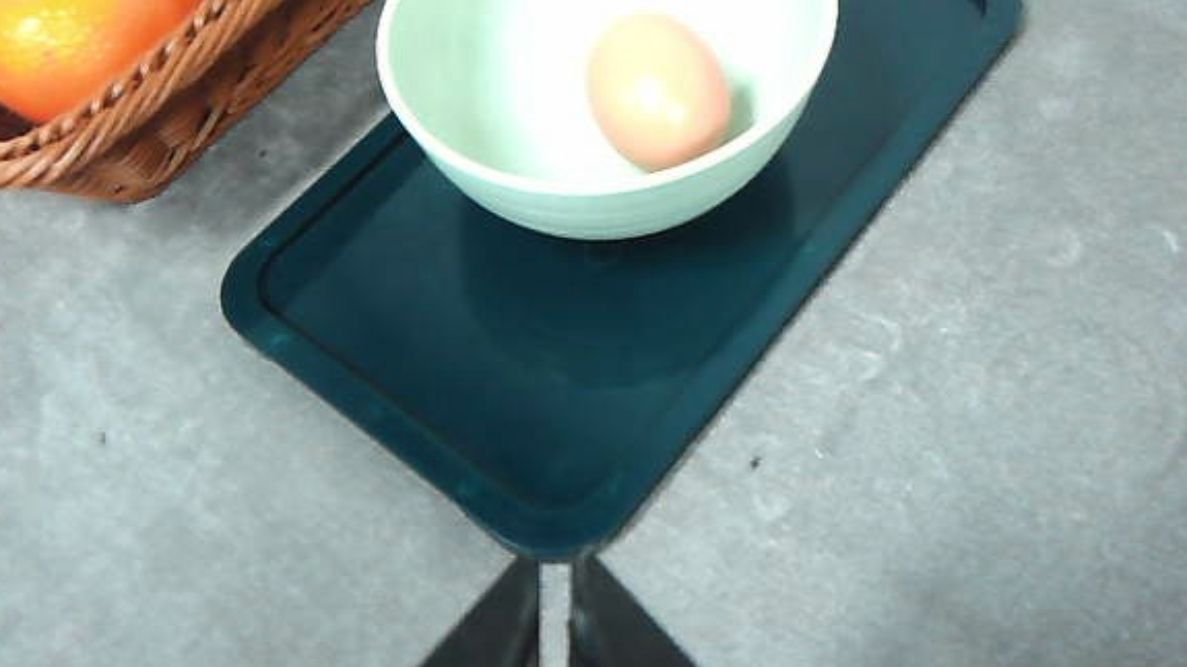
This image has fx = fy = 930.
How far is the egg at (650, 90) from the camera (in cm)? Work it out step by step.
Physical size ≈ 4.2 cm
Endpoints: (594, 119), (714, 59)
Size in pixels = √((714 − 594)² + (119 − 59)²) = 134 px
Distance from the camera = focal length × physical size ÷ size in pixels = 930 × 4.2 ÷ 134 = 29.1 cm
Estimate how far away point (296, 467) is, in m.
0.29
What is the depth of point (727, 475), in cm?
26.7
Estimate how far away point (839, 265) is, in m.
0.29
